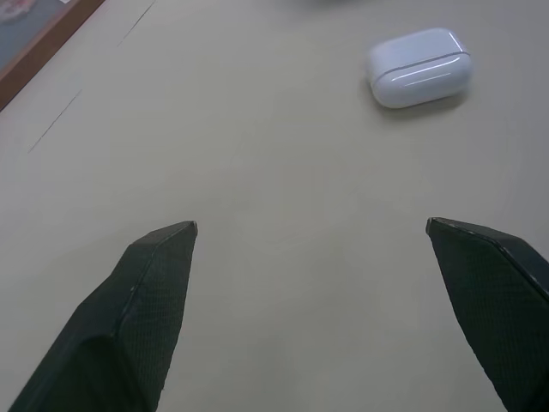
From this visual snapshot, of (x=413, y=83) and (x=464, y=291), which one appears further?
(x=413, y=83)

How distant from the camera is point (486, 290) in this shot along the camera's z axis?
7.3 centimetres

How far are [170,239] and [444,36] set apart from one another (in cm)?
19.3

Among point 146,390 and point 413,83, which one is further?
point 413,83

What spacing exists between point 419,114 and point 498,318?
0.150 meters

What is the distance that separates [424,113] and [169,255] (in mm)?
171

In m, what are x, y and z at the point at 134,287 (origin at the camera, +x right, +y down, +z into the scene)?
(-0.026, 0.015, 0.062)

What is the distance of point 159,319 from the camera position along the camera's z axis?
0.070 metres

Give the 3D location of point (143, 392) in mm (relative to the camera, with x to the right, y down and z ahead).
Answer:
(-25, 35, 63)

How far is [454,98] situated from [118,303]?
7.97 inches

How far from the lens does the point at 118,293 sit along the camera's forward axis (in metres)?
0.062

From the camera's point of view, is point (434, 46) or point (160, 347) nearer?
point (160, 347)

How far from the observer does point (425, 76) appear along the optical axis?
181 millimetres

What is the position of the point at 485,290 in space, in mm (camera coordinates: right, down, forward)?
(47, 18, 74)

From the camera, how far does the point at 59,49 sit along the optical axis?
0.368 meters

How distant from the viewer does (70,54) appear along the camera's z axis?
365mm

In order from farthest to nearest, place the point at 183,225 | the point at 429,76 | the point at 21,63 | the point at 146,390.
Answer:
the point at 21,63 > the point at 429,76 > the point at 183,225 > the point at 146,390

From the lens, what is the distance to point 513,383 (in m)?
0.065

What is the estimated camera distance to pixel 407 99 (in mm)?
185

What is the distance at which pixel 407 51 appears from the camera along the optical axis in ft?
0.622

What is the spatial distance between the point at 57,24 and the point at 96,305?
424 millimetres

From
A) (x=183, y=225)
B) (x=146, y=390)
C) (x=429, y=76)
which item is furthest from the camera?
(x=429, y=76)

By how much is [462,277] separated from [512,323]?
0.018 m
